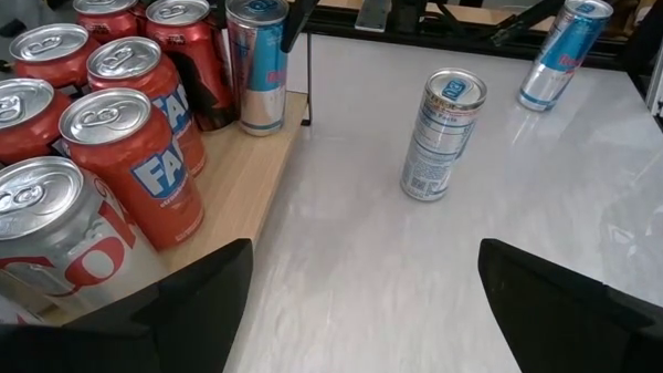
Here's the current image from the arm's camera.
Distance, the red cans near <140, 154> to point <441, 135> in cm? Leave out the unit. 23.9
Tell me the distance from the camera to point <314, 143>. (in cm) Leave out the unit. 44.6
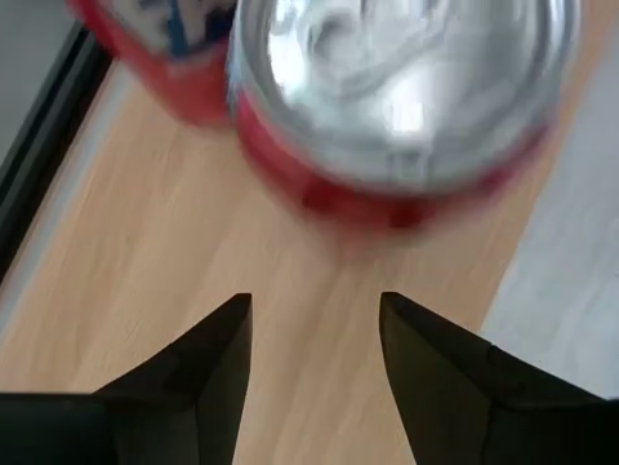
Distance, the shelf near <181, 246> to point <58, 308> in cm? Leave out the unit. 6.6
Tell me the distance from the camera to the shelf near <181, 246>. (in cm) Leave out the unit. 18.5
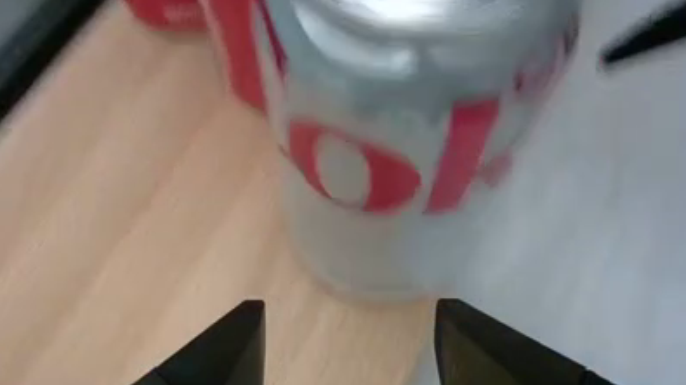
Distance, point <157, 150> to the shelf near <82, 254> in cm? Leave out the unit. 5.1
Tell me the distance from the camera to the shelf near <82, 254>. (in cm) Leave out the unit. 20.1
